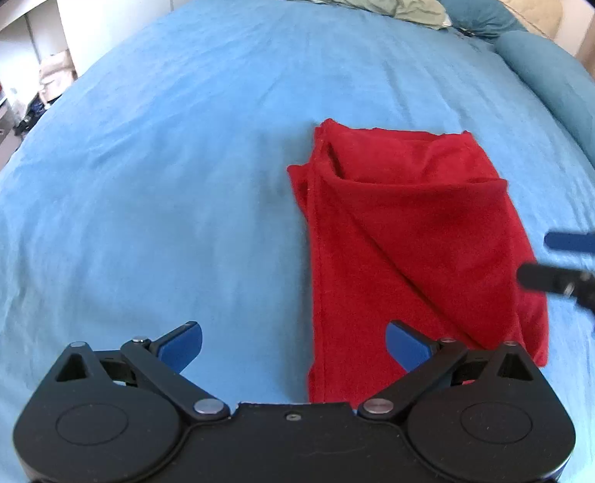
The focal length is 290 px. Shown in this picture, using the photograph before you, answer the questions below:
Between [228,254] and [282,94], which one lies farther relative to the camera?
[282,94]

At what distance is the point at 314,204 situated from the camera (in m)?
0.221

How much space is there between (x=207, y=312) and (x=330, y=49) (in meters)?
0.492

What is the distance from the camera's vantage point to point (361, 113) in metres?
0.321

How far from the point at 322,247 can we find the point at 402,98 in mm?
300

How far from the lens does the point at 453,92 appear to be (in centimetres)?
41.1

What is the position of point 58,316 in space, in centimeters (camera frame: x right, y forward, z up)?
(-18.4, 15.6, -5.5)

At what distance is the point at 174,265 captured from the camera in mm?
193

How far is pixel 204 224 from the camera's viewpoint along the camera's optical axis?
8.43 inches

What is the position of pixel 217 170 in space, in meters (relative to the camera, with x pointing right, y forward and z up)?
(-0.072, 0.245, 0.064)

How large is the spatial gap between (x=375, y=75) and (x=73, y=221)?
45.5 cm

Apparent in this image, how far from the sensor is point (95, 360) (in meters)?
0.068

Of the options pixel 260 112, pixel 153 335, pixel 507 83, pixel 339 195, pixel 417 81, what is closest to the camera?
pixel 153 335

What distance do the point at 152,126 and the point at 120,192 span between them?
0.097 meters

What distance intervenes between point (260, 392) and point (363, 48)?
1.935ft

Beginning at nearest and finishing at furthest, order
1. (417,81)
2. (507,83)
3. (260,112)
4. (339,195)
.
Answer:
(339,195) → (260,112) → (417,81) → (507,83)

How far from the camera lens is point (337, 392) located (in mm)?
157

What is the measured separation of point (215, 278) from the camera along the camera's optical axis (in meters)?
0.192

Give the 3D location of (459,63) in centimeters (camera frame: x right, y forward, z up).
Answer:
(41.1, 53.0, 45.5)

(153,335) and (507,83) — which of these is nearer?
(153,335)

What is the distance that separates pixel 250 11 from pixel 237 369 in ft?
2.590

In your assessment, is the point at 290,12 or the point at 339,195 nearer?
the point at 339,195

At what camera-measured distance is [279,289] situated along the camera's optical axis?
0.635 feet
